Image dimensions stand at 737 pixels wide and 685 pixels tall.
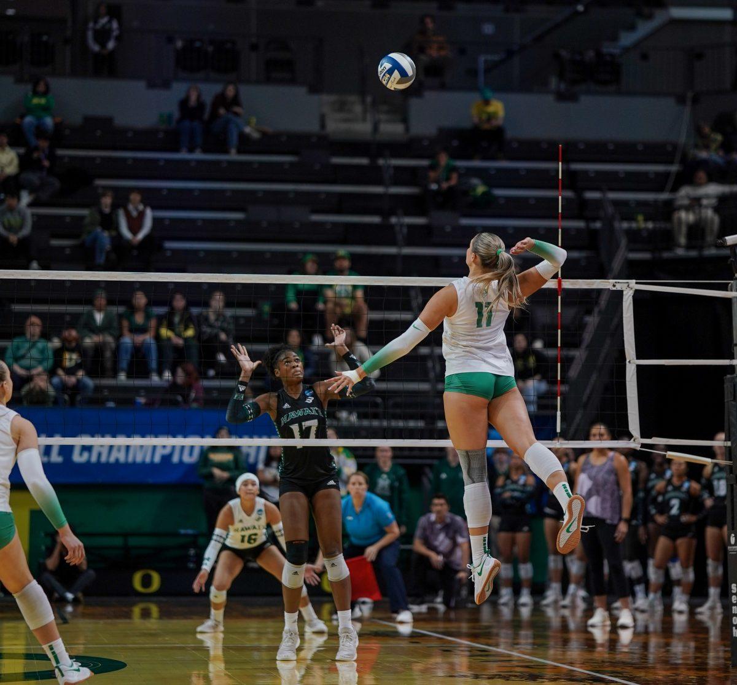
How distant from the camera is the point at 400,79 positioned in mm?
11086

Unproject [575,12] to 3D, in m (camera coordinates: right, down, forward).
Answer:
(3.93, -6.26, 21.88)

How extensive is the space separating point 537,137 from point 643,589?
34.1 ft

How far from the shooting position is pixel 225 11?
914 inches

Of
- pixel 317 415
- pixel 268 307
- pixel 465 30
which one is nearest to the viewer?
pixel 317 415

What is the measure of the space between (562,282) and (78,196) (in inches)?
495

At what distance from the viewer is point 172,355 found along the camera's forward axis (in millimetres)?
15359

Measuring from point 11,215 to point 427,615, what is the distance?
8.84m

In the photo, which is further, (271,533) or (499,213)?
(499,213)

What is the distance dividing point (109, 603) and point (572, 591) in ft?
18.7

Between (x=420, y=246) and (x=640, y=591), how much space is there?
7479 millimetres

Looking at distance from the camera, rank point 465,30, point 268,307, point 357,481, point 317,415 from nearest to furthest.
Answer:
point 317,415 → point 357,481 → point 268,307 → point 465,30

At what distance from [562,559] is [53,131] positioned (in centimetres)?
1094

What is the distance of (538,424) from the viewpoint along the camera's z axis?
1530cm

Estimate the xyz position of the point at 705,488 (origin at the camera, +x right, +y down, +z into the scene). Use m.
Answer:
(4.25, 1.83, 14.53)

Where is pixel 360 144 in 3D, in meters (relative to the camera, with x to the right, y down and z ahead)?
(-0.14, -3.69, 21.53)

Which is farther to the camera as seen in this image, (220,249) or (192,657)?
(220,249)

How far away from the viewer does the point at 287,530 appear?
28.7 ft

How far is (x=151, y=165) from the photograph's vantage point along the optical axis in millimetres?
19844

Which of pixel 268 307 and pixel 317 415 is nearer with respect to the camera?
pixel 317 415

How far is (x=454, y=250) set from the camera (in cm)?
1964

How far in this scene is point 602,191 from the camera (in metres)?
18.7

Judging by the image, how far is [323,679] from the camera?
791cm
